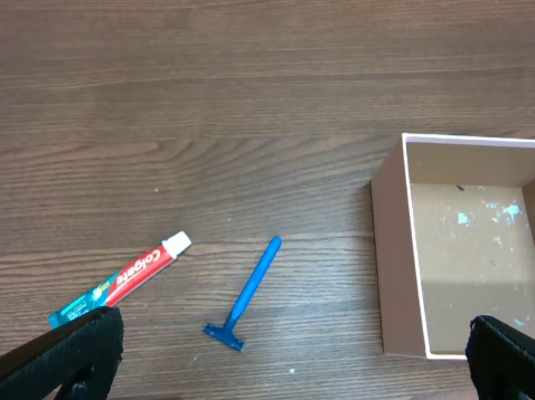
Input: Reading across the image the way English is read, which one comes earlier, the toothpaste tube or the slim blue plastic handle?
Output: The toothpaste tube
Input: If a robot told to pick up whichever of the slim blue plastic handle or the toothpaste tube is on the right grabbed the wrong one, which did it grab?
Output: The toothpaste tube
